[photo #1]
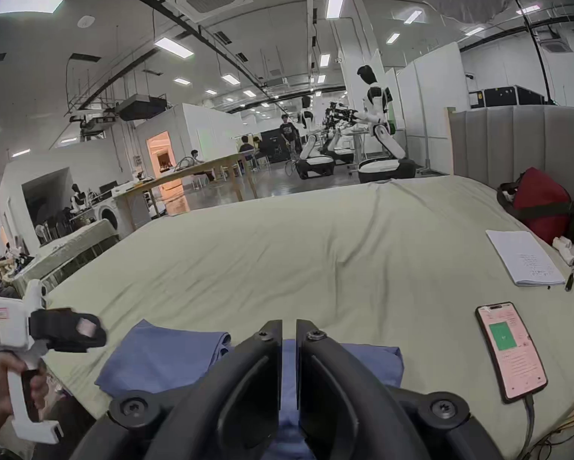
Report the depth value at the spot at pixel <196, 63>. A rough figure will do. 6.0 meters
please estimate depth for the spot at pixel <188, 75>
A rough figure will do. 6.6 meters
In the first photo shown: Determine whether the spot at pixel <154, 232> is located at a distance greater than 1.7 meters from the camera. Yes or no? No
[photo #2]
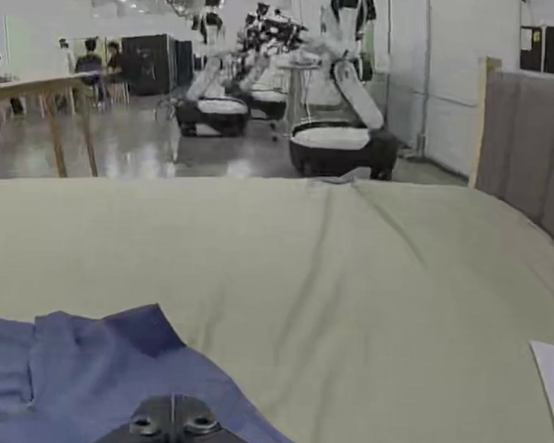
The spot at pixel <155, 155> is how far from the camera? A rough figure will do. 3.2 meters
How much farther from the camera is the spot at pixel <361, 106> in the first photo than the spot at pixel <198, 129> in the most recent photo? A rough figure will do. 1.1 meters
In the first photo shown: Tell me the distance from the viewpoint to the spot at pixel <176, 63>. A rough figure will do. 5.6 meters
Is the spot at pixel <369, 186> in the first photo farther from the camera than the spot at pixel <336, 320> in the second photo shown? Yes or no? Yes
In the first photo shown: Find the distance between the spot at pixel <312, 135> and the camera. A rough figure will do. 3.5 meters
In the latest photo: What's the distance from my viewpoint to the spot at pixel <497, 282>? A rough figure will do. 0.6 meters
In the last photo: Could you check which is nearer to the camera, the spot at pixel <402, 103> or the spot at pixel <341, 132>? The spot at pixel <341, 132>
